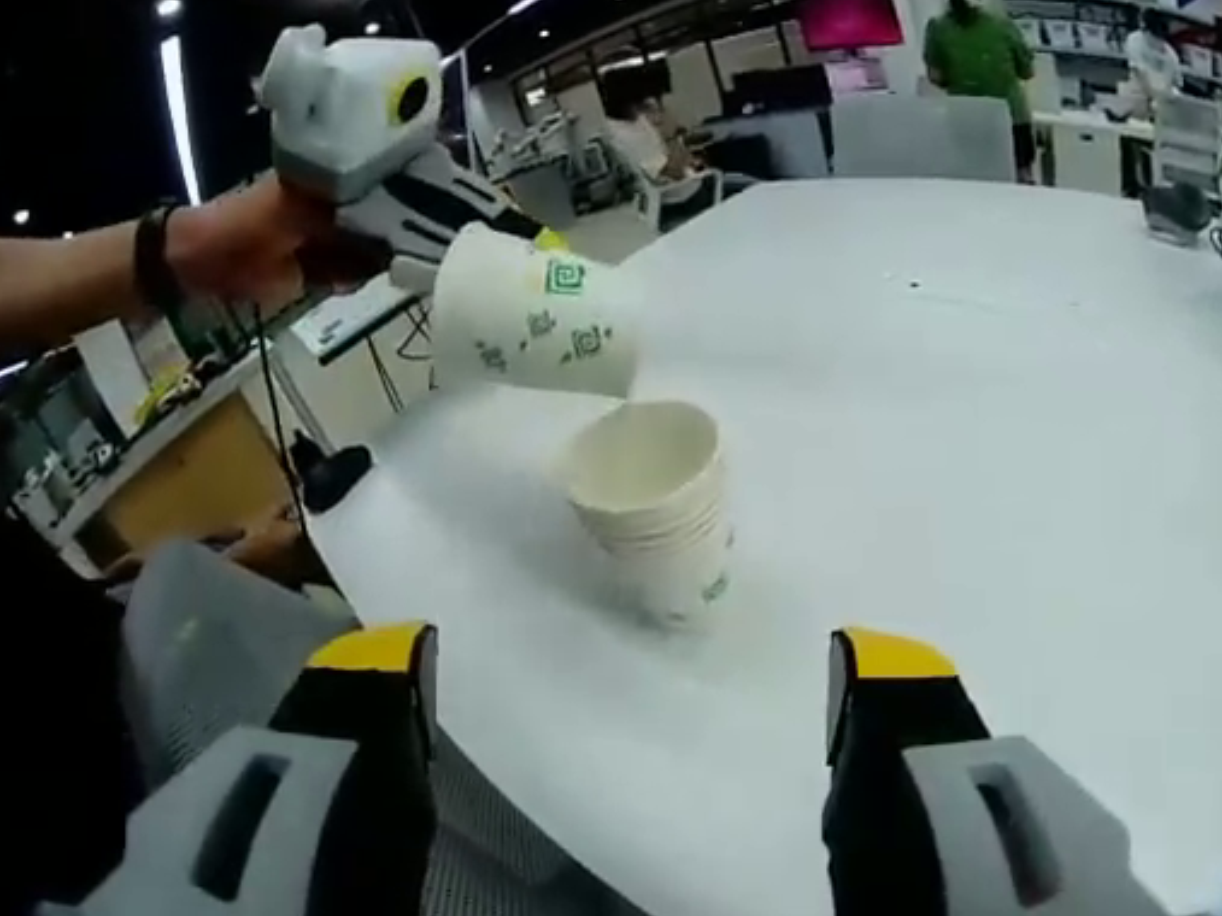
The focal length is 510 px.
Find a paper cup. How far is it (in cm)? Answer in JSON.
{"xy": [526, 316], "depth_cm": 19.5}
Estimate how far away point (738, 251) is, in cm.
77.8
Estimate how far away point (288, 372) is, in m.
1.55
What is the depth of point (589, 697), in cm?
23.8
